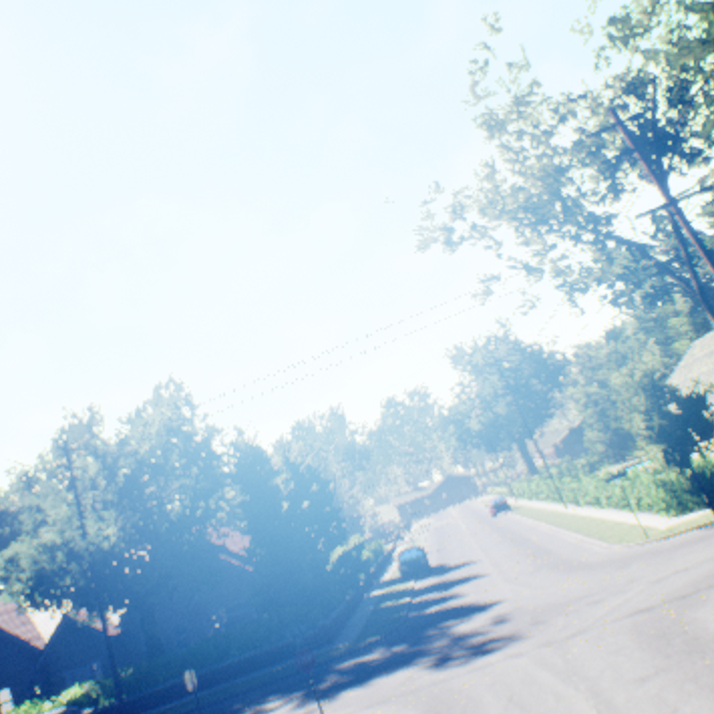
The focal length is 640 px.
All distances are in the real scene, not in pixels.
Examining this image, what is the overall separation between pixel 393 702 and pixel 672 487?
56.6 ft

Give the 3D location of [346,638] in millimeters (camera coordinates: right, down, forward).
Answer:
(-718, 11742, 29119)

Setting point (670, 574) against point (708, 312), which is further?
point (708, 312)

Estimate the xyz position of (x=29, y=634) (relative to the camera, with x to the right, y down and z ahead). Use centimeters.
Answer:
(-2110, 1741, 4112)

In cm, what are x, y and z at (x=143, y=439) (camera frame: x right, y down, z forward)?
(-1129, 415, 3311)

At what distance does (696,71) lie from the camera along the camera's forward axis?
28231 millimetres

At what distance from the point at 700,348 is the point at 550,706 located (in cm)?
4410

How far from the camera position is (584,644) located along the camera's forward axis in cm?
1677

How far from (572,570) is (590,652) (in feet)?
35.7

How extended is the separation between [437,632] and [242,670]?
10.4 m

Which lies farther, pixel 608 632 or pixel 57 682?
pixel 57 682

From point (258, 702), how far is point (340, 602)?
12.9 meters

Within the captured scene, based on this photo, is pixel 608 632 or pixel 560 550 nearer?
pixel 608 632

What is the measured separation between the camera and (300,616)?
30112mm

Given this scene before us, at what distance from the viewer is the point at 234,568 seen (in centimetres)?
3919

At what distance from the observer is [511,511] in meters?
66.5

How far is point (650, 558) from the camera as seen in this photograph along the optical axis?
2356cm

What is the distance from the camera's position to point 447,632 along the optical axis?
2350 cm

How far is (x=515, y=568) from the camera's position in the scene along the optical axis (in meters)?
31.9

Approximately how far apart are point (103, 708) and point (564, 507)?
34189 millimetres

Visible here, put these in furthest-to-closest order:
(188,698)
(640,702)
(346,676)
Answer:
(188,698), (346,676), (640,702)

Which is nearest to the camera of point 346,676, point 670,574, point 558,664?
point 558,664

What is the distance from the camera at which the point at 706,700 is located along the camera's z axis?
11.6 meters
